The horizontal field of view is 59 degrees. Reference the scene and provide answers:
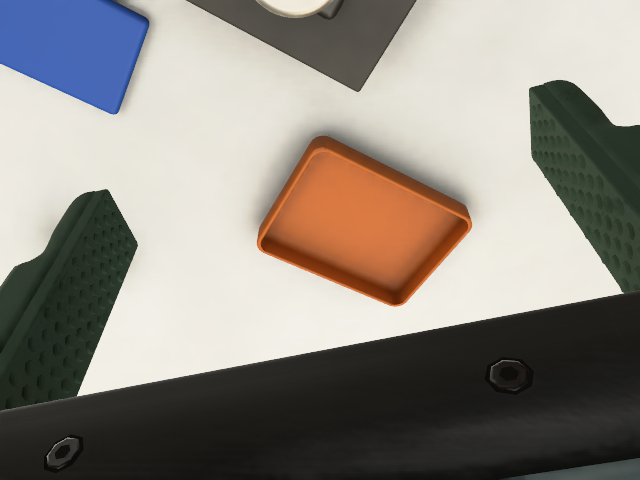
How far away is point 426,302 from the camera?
0.481 meters

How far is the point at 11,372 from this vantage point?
0.337 feet

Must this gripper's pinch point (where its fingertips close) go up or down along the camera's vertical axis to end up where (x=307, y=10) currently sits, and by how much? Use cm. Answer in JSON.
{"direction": "up", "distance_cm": 8.5}

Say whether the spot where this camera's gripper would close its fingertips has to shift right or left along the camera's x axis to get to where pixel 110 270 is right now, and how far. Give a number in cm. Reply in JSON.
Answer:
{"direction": "left", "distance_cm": 5.3}

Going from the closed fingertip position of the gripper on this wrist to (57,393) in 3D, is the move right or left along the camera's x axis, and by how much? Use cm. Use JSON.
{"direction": "left", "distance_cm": 5.1}

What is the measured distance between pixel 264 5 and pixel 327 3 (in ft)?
0.093

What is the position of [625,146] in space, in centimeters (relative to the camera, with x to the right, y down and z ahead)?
(5.7, -1.8, 10.7)

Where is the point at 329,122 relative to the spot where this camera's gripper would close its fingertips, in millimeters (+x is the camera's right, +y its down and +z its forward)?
(7, -60, 228)

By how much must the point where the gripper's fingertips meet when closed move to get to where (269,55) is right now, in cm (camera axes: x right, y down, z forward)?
(-3.1, -9.6, 20.1)

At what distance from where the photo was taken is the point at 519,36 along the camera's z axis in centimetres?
34.4

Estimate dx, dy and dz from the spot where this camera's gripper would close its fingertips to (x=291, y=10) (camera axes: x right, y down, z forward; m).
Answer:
(-0.012, -0.085, 0.104)

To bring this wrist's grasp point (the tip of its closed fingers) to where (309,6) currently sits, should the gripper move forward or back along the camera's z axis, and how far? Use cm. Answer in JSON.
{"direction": "forward", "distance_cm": 10.3}

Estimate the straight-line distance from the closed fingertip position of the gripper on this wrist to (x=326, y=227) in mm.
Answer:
278

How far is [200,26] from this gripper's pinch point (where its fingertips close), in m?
0.231

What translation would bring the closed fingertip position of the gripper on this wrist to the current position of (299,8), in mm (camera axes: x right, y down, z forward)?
(-8, -86, 103)

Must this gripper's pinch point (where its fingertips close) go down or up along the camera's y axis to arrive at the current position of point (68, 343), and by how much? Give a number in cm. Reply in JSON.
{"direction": "down", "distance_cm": 4.0}

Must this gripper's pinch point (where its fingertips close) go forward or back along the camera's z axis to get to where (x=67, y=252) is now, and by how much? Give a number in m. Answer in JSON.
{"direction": "back", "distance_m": 0.022}

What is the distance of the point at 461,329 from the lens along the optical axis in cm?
6.5
